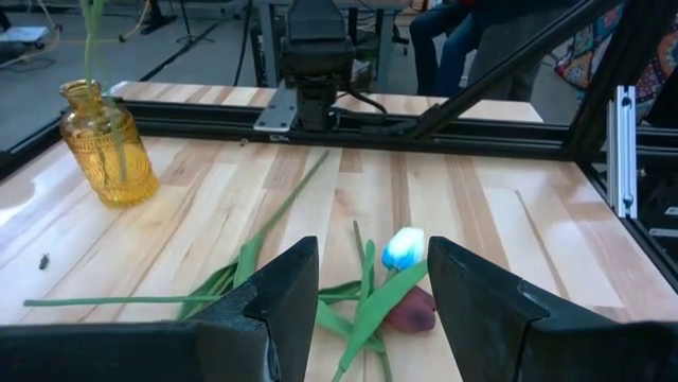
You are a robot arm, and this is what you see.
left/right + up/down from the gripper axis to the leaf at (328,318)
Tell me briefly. Go 2.1 cm left and 12.3 cm down.
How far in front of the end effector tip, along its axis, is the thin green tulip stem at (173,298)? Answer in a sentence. Moving straight along its axis, the tool tip reaches the level of the thin green tulip stem at (173,298) after 14.4 cm.
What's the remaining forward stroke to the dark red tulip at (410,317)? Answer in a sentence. The gripper's remaining advance to be level with the dark red tulip at (410,317) is 11.2 cm.
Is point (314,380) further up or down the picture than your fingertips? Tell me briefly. In the picture, point (314,380) appears further down.
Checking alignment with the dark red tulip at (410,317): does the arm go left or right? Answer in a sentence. To line up with the dark red tulip at (410,317), the gripper must shift right.
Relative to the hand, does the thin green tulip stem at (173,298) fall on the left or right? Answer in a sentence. Relative to the gripper, the thin green tulip stem at (173,298) is on the left.
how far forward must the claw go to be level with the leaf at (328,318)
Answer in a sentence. Depth-wise, along the approach, the leaf at (328,318) lies in front of the fingers by 11.7 cm.
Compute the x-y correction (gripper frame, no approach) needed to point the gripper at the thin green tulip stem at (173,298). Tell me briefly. Shift 15.4 cm left and 12.6 cm down.
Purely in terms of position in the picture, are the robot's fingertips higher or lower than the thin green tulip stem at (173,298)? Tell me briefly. In the picture, the robot's fingertips appear higher than the thin green tulip stem at (173,298).
